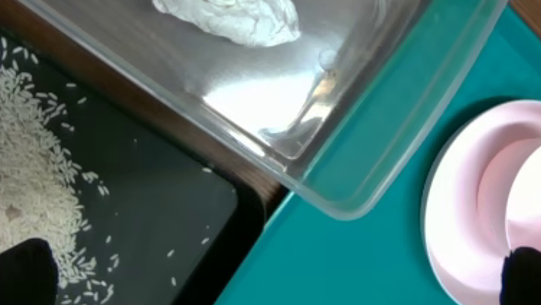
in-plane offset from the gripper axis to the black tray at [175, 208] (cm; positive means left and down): [7.5, 14.1]
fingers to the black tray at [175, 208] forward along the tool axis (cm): 19.1
